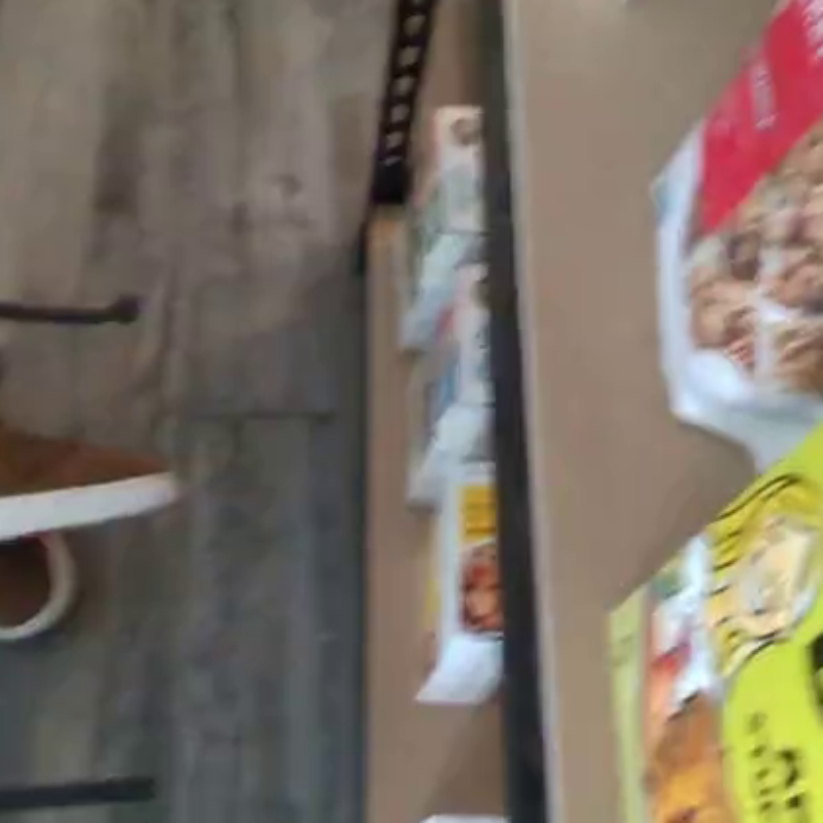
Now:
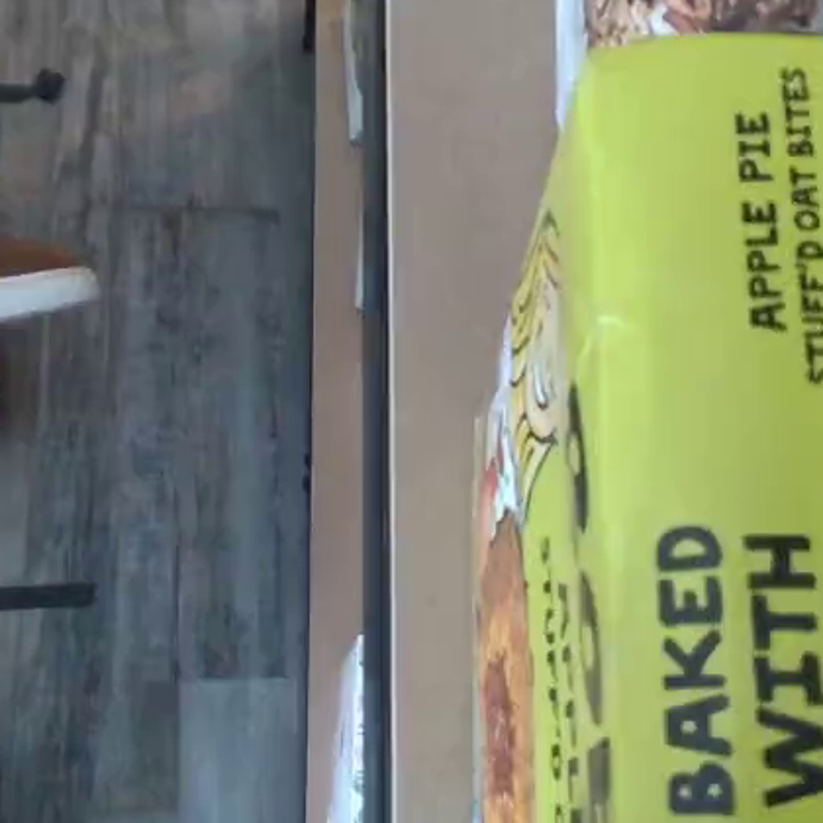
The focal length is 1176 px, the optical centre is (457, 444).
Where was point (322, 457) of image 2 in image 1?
[379, 648]
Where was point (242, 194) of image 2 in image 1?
[299, 402]
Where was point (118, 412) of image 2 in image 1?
[183, 607]
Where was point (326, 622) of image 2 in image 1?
[385, 812]
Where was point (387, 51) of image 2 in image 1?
[516, 313]
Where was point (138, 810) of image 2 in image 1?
out of view
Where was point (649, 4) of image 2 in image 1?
[743, 285]
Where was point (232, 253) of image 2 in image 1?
[290, 456]
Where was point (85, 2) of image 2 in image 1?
[158, 234]
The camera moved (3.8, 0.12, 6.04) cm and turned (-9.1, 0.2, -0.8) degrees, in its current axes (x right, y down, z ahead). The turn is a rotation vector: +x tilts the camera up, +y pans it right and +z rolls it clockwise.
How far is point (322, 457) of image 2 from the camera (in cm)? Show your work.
Same point in image 1: (379, 648)
Lens distortion: small
Corrected for the turn = (379, 648) rotated by (9.1, -0.2, 0.8) degrees = (375, 458)
Parallax in x = 375 - 322 = 53 px
Pixels from centre = 375 - 457 = -82 px
Depth = (focal length × move right - pixels from centre × move ahead) / parallax = (1176 × 3.8 - (-82) × 6.04) / 53 = (4468.8 - (-495.28)) / 53 = 4964.08 / 53 = 93.7 cm
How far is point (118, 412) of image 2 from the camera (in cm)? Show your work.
Same point in image 1: (183, 607)
Lens distortion: small
Corrected for the turn = (183, 607) rotated by (9.1, -0.2, 0.8) degrees = (180, 415)
Parallax in x = 180 - 118 = 62 px
Pixels from centre = 180 - 457 = -277 px
Depth = (focal length × move right - pixels from centre × move ahead) / parallax = (1176 × 3.8 - (-277) × 6.04) / 62 = (4468.8 - (-1673.08)) / 62 = 6141.88 / 62 = 99.1 cm
